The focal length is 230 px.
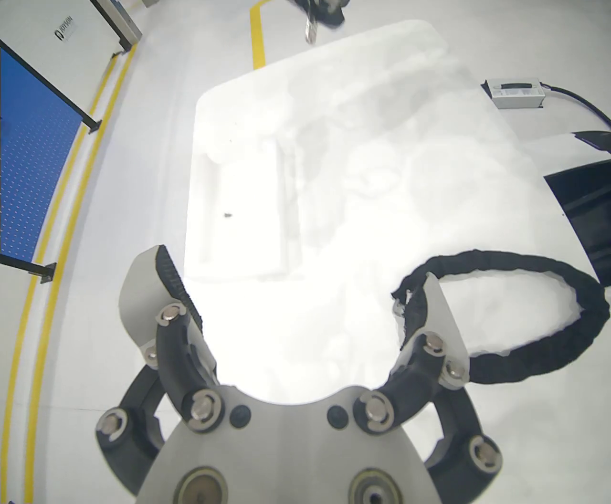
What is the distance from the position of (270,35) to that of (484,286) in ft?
7.99

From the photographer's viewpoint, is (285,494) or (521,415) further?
(521,415)

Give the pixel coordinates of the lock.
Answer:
(549, 287)

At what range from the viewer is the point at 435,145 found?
36.8cm

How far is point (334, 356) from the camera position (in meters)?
0.30

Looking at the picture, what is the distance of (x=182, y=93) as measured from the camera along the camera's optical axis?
6.050 feet

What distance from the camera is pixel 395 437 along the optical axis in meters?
0.06

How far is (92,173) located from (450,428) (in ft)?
8.51

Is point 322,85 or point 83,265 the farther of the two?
point 83,265

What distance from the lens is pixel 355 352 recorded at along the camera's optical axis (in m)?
0.30

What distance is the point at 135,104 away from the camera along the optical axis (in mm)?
2035

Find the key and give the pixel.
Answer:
(310, 31)

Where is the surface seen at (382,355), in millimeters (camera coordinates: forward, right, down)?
(287, 115, 127)

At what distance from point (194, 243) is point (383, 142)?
0.37 meters

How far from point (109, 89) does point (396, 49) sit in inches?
128.09

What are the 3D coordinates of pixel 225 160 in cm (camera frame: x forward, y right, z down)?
(48.7, -14.5, -20.6)

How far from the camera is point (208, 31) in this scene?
7.081 ft

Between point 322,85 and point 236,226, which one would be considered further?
point 322,85

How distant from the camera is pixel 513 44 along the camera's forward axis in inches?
45.28
